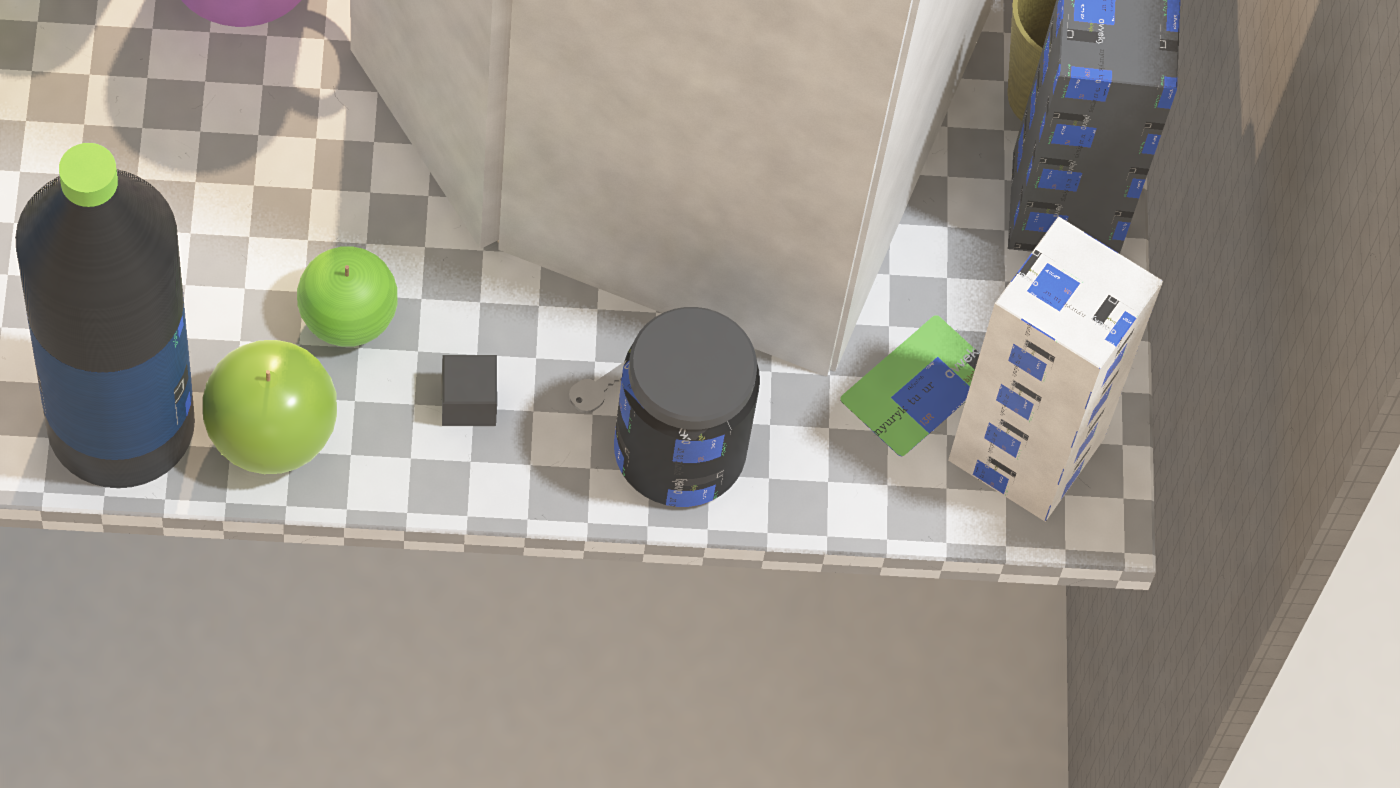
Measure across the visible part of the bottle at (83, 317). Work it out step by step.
Physical size ≈ 8.6 cm
Opposite edges: (28, 323), (184, 307)
Size in pixels = √((184 - 28)² + (323 - 307)²) = 157 px
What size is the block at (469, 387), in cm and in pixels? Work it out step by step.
Physical size ≈ 4.2 cm
Opposite edges: (469, 355), (469, 425)
Size in pixels = 425 - 355 = 70 px
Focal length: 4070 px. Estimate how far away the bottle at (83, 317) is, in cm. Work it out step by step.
Depth = focal length · physical size / size in pixels = 4070 · 8.6 / 157 = 222.9 cm
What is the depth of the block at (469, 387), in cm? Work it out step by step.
Depth = focal length · physical size / size in pixels = 4070 · 4.2 / 70 = 244.2 cm
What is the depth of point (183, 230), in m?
2.49
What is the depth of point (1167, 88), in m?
2.34
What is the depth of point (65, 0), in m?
2.56
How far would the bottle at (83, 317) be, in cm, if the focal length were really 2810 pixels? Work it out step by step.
Depth = focal length · physical size / size in pixels = 2810 · 8.6 / 157 = 153.9 cm
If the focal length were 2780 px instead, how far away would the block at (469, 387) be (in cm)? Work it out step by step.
Depth = focal length · physical size / size in pixels = 2780 · 4.2 / 70 = 166.8 cm
